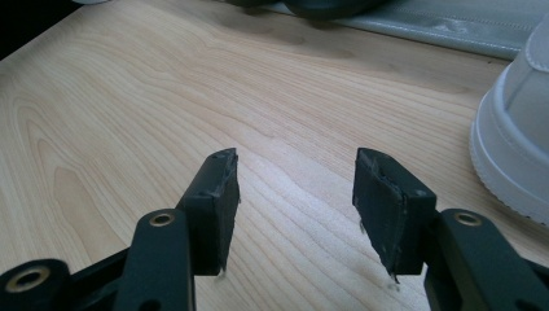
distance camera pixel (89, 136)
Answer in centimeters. About 25.5 centimeters.
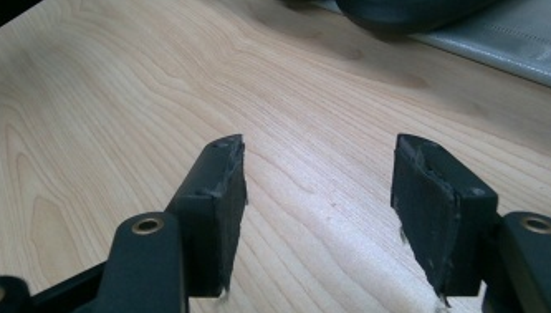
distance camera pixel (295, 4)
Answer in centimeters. About 29.4 centimeters.
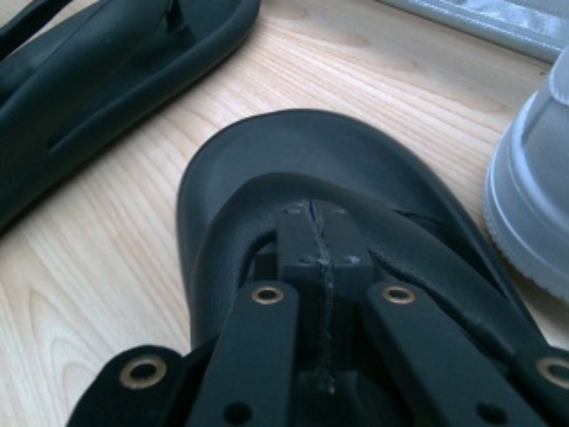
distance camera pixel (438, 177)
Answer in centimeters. About 16.7 centimeters.
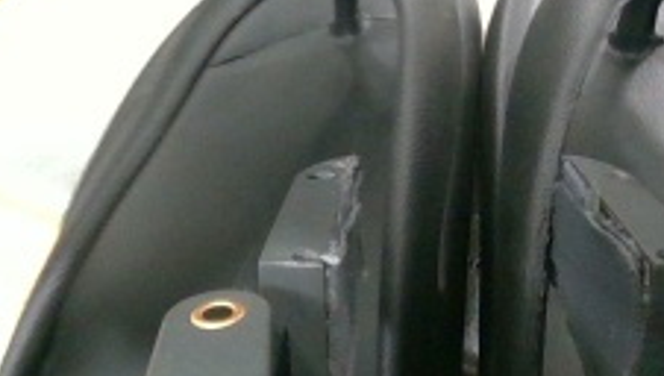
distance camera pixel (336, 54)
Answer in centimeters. About 19.1 centimeters.
